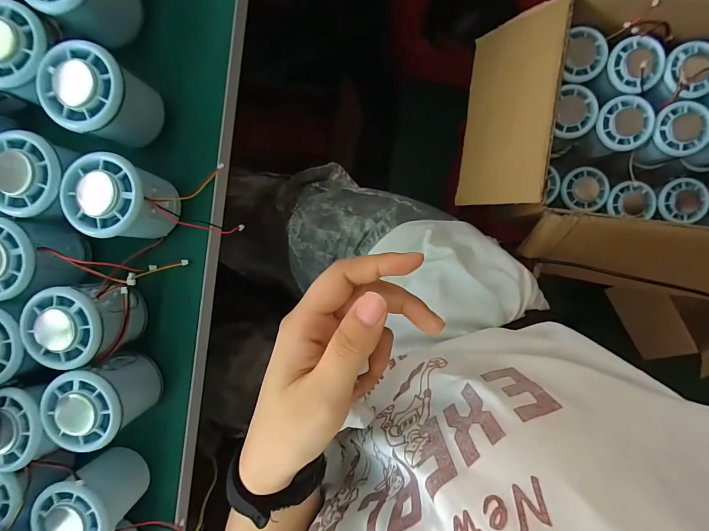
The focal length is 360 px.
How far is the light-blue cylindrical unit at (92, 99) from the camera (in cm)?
25.6
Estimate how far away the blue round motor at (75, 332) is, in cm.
26.3
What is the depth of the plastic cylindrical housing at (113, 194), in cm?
25.7
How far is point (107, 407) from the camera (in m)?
0.24
